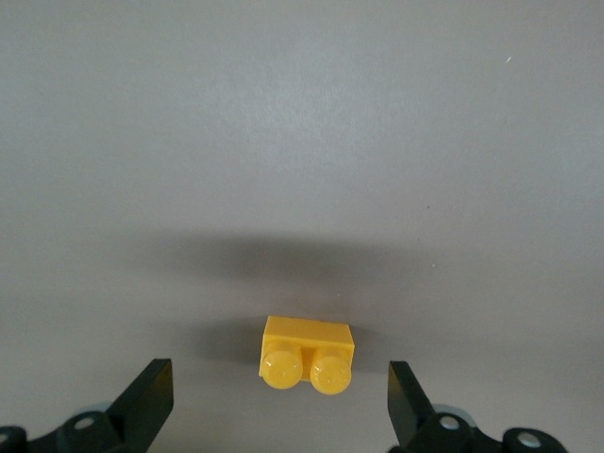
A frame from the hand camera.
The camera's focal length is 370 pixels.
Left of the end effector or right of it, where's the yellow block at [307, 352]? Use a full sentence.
The yellow block at [307, 352] is positioned to the gripper's right.
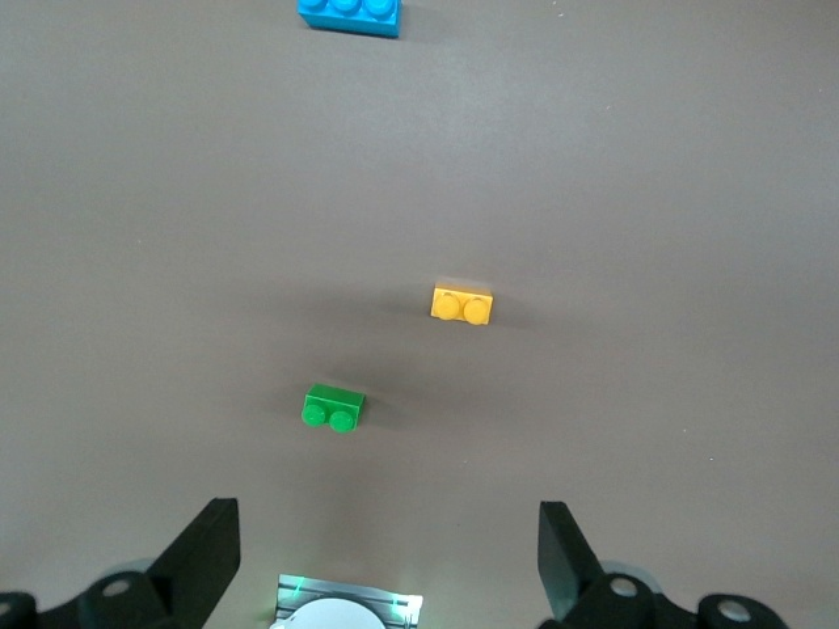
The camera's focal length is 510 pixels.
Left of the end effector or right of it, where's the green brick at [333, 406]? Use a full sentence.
The green brick at [333, 406] is positioned to the gripper's left.
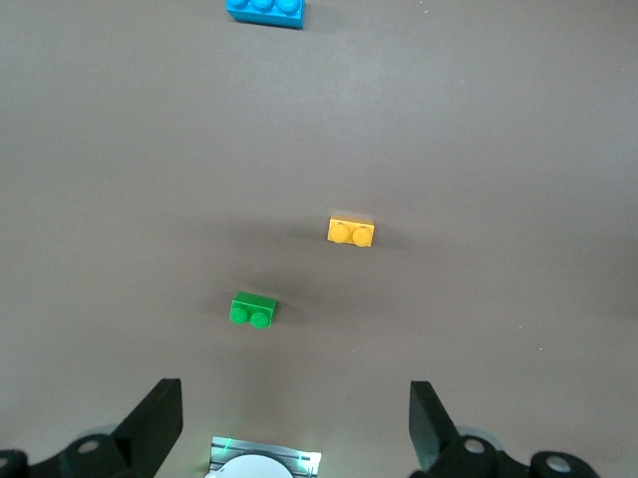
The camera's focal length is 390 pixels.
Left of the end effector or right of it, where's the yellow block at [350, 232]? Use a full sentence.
The yellow block at [350, 232] is positioned to the gripper's right.
